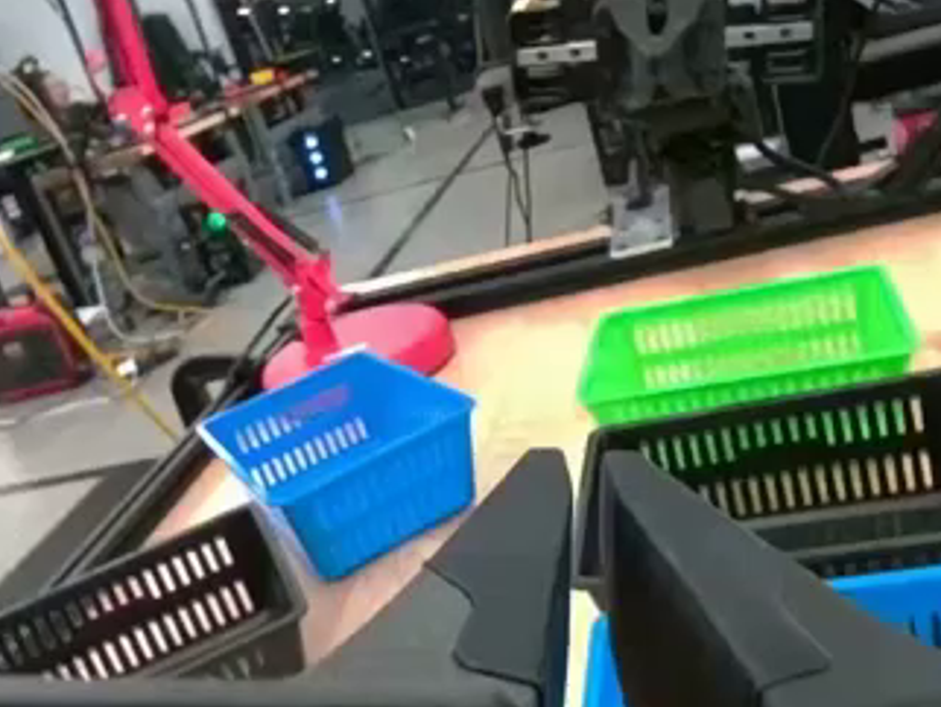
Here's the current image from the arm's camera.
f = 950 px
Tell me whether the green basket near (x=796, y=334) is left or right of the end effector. Right
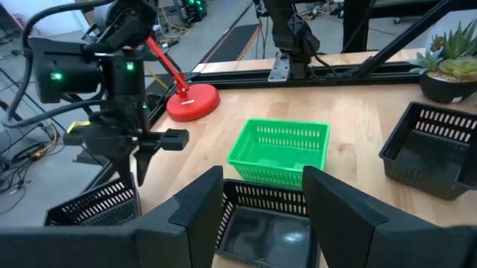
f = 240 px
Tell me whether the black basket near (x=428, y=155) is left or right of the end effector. Right
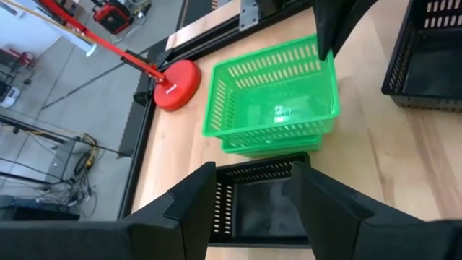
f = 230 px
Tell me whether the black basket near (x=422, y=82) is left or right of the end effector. Right
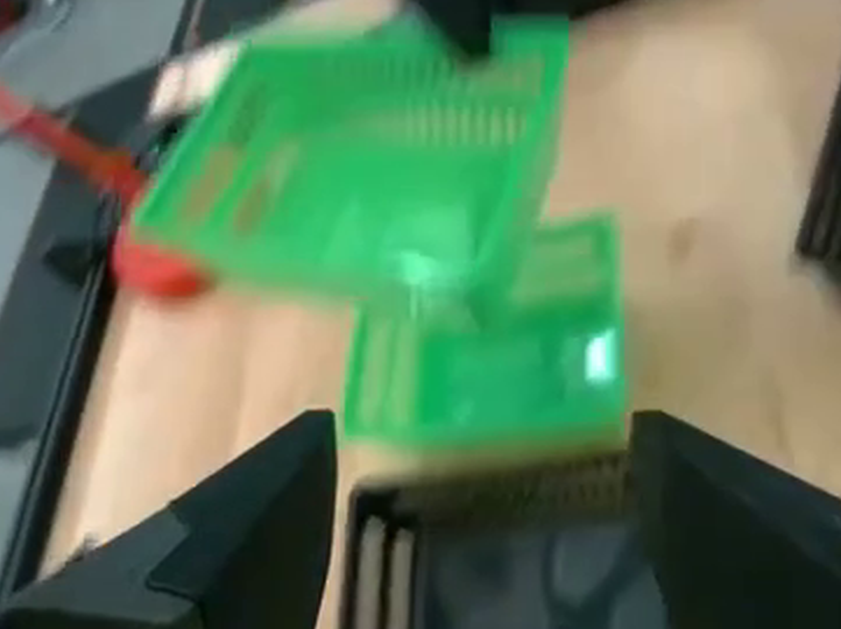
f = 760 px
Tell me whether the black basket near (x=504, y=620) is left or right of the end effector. Right
